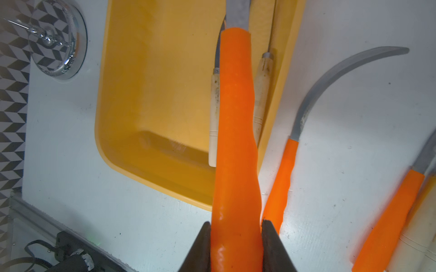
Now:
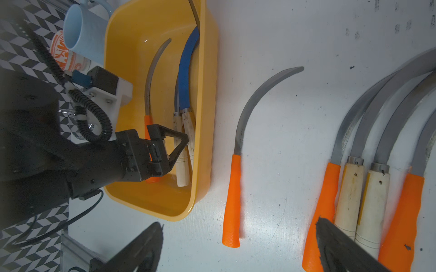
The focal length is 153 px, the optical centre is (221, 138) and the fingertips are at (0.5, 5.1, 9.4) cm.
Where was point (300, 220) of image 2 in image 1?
[356, 225]
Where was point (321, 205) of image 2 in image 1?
[391, 213]
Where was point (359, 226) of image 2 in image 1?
[432, 242]
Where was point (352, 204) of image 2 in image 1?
[435, 219]
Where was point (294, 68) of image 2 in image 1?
[396, 47]
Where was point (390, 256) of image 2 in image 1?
out of view
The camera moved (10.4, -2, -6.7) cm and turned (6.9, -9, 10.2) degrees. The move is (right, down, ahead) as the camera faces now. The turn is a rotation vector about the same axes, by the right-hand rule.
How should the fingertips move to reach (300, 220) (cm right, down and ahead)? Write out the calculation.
Same point in image 1: (356, 225)
Lens distortion: small
Without the rotation = (356, 225) rotated by (-6.9, 9, -10.2) degrees = (441, 236)
Shift in x = 441 − 300 = 141 px
Pixels from centre = 441 − 221 = 220 px
Depth = (focal length × move right − pixels from centre × move ahead) ÷ shift = (153 × 10.4 − 220 × (-6.7)) ÷ 141 = (1591.2 − (-1474)) ÷ 141 = 3065.2 ÷ 141 = 21.7 cm
Right of the camera ≈ 11.2 cm
Down from the camera ≈ 10.9 cm
Offset = (right, down, depth) − fingertips = (11.2, 10.9, 21.7) − (0.5, 5.1, 9.4) = (10.7, 5.8, 12.3) cm
Would closing now pinch that exact spot? no
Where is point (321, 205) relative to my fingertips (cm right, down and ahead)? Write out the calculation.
Same point in image 1: (391, 213)
Lens distortion: small
Without the rotation = (391, 213) rotated by (-6.9, 9, -10.2) degrees = (490, 215)
Shift in x = 490 − 321 = 169 px
Pixels from centre = 490 − 221 = 269 px
Depth = (focal length × move right − pixels from centre × move ahead) ÷ shift = (153 × 10.4 − 269 × (-6.7)) ÷ 169 = (1591.2 − (-1802.3)) ÷ 169 = 3393.5 ÷ 169 = 20.1 cm
Right of the camera ≈ 13.1 cm
Down from the camera ≈ 8.2 cm
Offset = (right, down, depth) − fingertips = (13.1, 8.2, 20.1) − (0.5, 5.1, 9.4) = (12.6, 3.1, 10.7) cm
Would closing now pinch that exact spot? no
